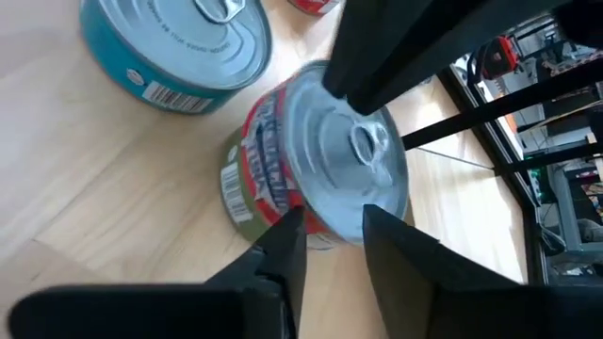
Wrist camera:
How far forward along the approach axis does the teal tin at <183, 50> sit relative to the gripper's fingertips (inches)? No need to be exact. Roughly 2 in.
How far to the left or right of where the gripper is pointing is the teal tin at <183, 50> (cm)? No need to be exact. It's 6 cm to the left.
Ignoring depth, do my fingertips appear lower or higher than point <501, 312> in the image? In the image, the fingertips appear higher than point <501, 312>.
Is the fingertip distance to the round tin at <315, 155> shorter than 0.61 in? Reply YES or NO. NO
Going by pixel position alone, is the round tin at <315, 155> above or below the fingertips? The round tin at <315, 155> appears above the fingertips in the picture.
